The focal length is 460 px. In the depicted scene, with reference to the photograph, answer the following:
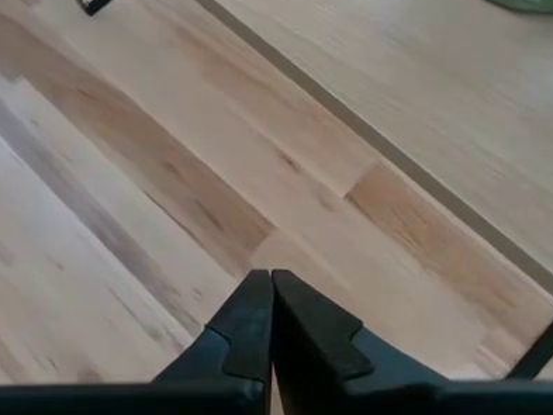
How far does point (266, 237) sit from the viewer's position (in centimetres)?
30.4

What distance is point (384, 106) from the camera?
0.336m

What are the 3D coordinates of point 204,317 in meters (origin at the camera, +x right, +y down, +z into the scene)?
(-0.046, 0.070, 0.287)

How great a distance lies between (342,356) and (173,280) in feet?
0.793

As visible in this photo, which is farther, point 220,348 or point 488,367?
point 488,367

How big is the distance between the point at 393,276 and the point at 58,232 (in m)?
0.225

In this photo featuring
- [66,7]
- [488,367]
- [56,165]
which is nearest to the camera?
[488,367]

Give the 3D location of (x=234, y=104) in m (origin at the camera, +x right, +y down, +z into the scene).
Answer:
(-0.032, -0.075, 0.335)

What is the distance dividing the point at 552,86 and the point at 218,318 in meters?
0.347

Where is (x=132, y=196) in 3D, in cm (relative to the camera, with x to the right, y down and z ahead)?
(-10.1, -0.8, 31.2)

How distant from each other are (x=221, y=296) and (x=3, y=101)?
0.229m

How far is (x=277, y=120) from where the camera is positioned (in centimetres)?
33.1

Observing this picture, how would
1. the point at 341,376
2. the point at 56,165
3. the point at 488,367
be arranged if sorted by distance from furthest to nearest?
the point at 56,165
the point at 488,367
the point at 341,376

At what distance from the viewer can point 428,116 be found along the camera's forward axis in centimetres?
33.4

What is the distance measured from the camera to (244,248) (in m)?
0.302

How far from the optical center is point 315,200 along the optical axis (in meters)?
0.313

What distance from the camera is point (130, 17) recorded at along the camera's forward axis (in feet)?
1.181

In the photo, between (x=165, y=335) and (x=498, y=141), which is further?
(x=498, y=141)

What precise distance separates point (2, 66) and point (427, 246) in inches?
13.65

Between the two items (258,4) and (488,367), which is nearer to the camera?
(488,367)

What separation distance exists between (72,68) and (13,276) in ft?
0.544

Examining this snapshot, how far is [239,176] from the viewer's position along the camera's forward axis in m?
0.318

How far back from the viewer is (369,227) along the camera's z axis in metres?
0.307
